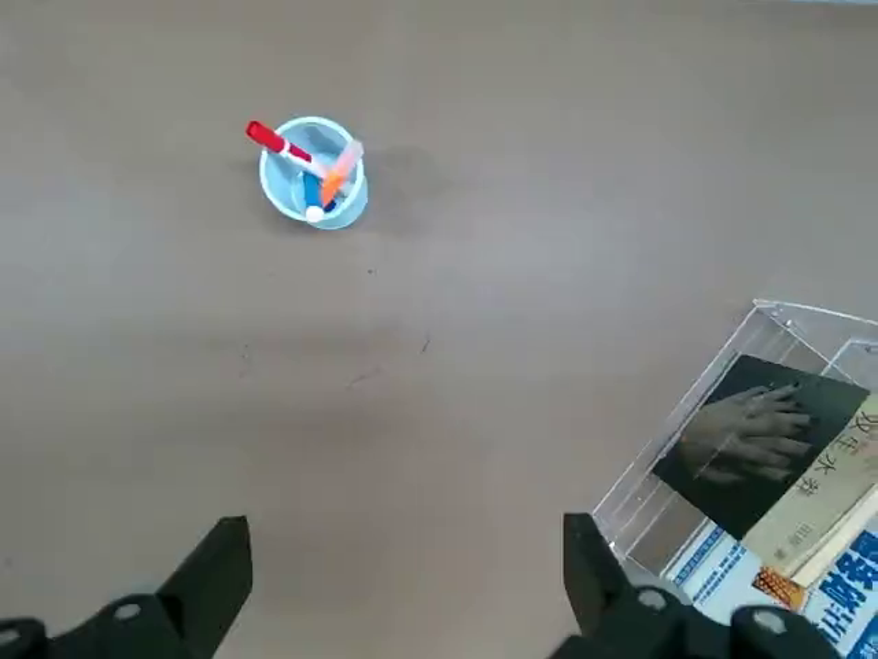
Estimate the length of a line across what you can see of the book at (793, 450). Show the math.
Actual size ~ 16.2 cm
Edge pixels: (729, 533), (845, 383)
Size in pixels = sqrt((845 - 729)**2 + (533 - 383)**2) = 190 px
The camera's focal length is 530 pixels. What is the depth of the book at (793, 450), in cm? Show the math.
Distance from the camera = focal length * actual size / size in pixels = 530 * 16.2 / 190 = 45.2 cm
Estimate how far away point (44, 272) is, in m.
0.564
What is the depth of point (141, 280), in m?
0.567
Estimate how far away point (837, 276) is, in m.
0.578
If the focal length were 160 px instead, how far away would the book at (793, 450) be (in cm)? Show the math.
Distance from the camera = focal length * actual size / size in pixels = 160 * 16.2 / 190 = 13.6 cm
